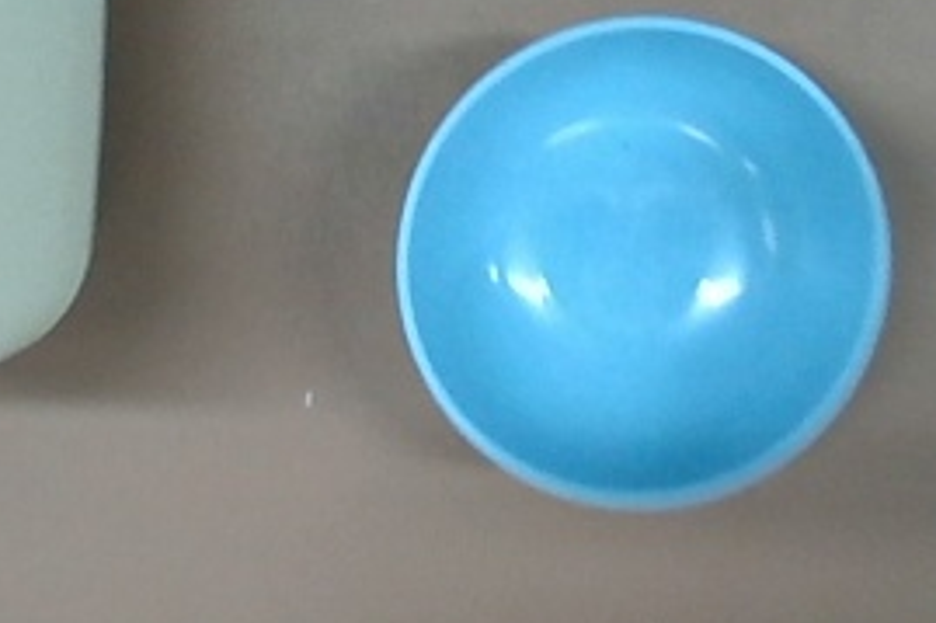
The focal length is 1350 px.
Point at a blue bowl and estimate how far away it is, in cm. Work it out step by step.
Position in the image: (645, 224)
Edge pixels: (398, 262), (889, 262)
Size in pixels = 889 − 398 = 491 px
Real size ≈ 13.7 cm
Distance = focal length × real size / size in pixels = 1350 × 13.7 / 491 = 37.7 cm
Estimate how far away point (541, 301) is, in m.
0.407
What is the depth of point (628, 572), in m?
0.448
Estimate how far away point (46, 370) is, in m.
0.431
